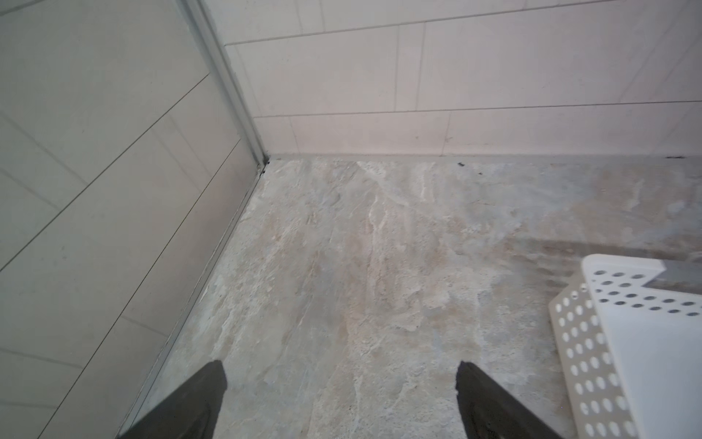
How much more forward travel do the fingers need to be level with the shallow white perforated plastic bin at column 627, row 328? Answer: Still 12.5 cm.
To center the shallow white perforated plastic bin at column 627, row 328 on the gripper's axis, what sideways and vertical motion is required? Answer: Go 30.9 cm right and 12.4 cm down.
